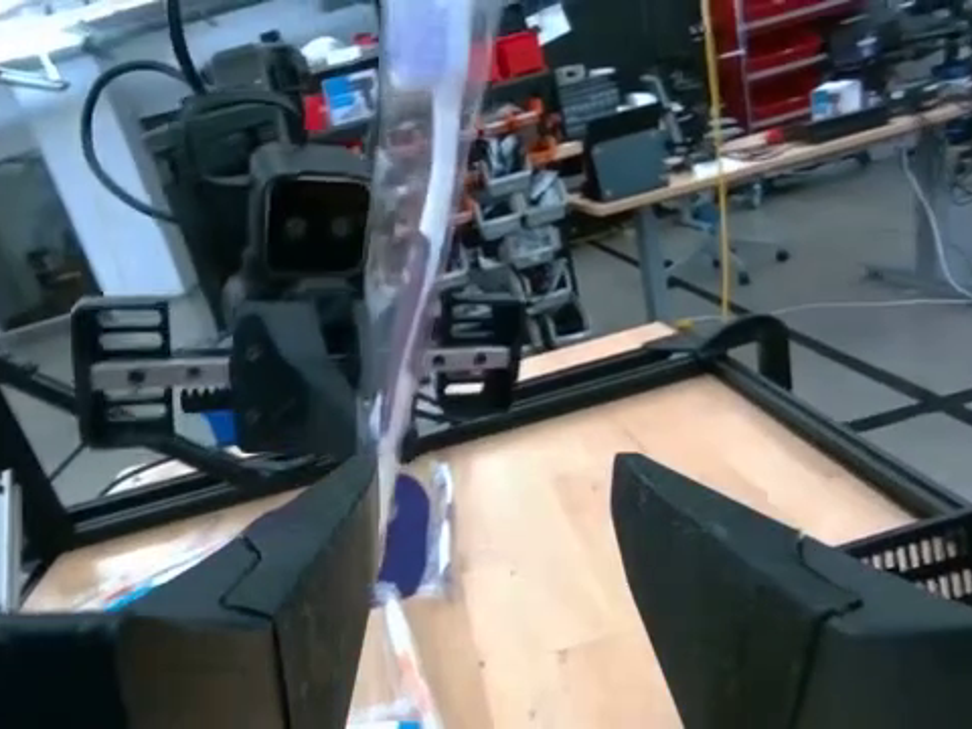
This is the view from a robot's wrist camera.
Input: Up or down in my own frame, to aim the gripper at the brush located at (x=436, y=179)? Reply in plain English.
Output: Go up.
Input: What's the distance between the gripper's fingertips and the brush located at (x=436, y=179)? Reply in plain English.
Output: The brush located at (x=436, y=179) is 86 mm away.
